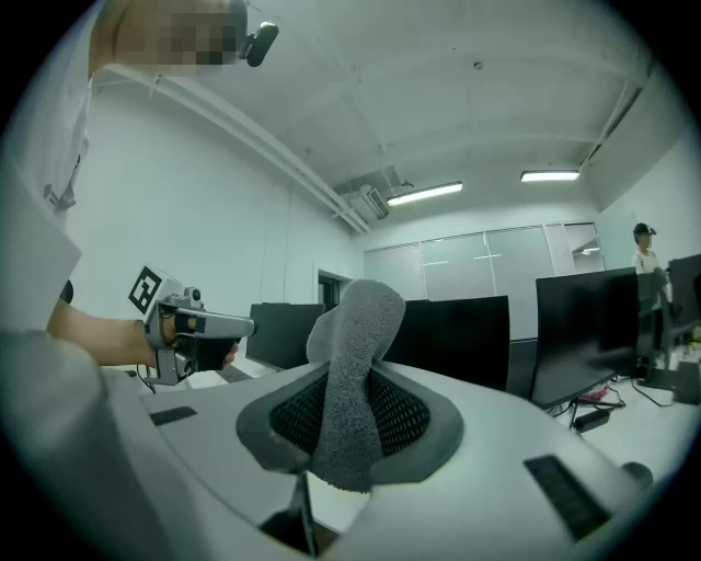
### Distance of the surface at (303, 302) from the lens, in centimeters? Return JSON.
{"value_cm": 222.4}

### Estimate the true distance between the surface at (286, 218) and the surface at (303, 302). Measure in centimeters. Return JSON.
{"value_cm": 118.4}

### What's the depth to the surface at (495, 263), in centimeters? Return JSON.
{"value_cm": 226.2}

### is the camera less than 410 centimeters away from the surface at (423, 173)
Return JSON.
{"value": true}

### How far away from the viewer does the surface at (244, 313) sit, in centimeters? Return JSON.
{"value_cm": 148.3}

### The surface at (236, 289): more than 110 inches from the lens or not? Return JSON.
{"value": false}

